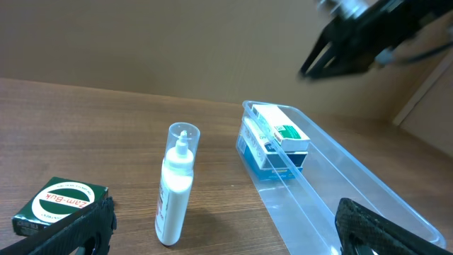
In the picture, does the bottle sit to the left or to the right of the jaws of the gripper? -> Left
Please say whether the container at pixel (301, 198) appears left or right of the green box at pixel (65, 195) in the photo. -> Right
